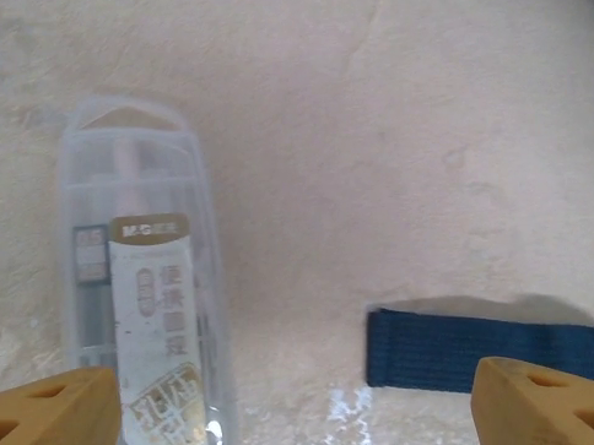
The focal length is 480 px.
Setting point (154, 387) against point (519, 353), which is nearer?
point (154, 387)

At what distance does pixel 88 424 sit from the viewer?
0.272 feet

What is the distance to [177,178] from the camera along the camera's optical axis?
0.506ft

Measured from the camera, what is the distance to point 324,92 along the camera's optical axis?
0.165m

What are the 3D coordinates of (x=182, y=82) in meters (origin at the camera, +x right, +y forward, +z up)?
(-0.038, 0.157, 0.047)

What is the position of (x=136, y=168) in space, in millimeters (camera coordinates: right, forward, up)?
(-52, 153, 17)

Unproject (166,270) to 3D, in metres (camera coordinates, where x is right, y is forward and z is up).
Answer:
(-0.036, 0.133, -0.013)

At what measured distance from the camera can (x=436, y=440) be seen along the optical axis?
0.163 metres

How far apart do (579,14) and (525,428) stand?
0.174 metres

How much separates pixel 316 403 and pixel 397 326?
0.120 ft

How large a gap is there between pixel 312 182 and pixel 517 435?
10.1 centimetres

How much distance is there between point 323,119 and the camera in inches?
6.48

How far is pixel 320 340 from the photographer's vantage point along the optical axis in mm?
159

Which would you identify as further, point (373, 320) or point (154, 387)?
point (373, 320)

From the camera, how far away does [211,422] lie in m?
0.150

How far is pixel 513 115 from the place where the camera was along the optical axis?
6.95 inches

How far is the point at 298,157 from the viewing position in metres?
0.162

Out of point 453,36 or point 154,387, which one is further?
point 453,36

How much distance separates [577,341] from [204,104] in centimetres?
15.3

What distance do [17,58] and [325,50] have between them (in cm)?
10.2

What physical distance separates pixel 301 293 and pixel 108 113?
0.086 metres
